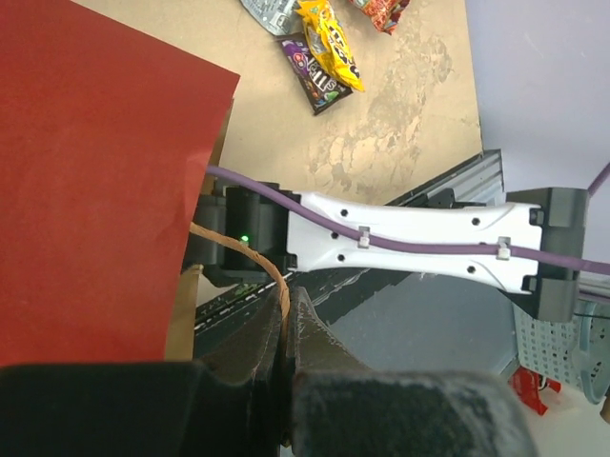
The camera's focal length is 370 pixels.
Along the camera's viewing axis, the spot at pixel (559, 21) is 63.4 cm out.
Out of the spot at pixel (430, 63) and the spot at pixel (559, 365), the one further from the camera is the spot at pixel (559, 365).
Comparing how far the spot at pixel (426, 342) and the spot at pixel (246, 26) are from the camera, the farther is the spot at pixel (426, 342).
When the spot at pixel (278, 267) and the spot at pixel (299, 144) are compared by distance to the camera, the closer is the spot at pixel (278, 267).
